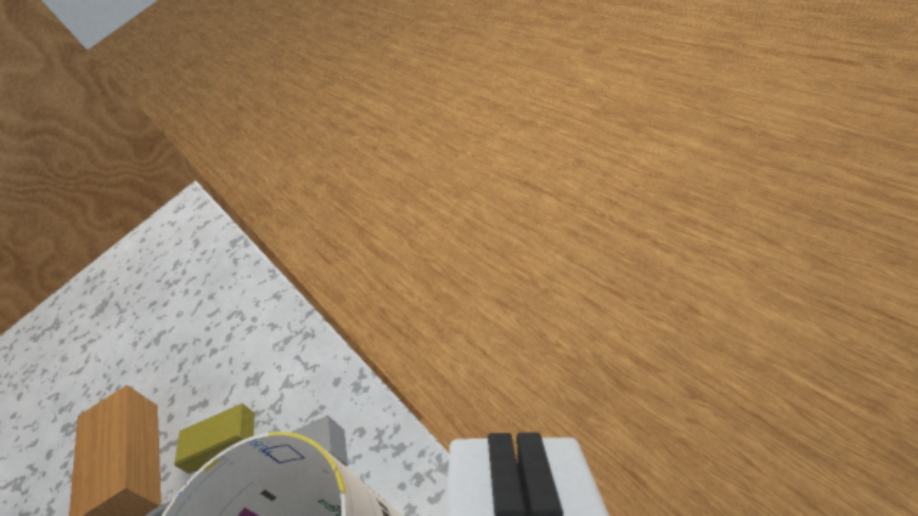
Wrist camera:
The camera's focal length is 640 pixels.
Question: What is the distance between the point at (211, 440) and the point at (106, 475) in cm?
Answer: 6 cm

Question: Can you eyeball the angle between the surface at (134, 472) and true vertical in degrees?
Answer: 1 degree

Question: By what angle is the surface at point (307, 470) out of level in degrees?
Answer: 89 degrees

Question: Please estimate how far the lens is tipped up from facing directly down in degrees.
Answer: 48 degrees

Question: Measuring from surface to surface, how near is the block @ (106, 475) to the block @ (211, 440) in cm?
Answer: 2 cm

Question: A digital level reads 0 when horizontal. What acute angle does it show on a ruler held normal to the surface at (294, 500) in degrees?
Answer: 1 degree

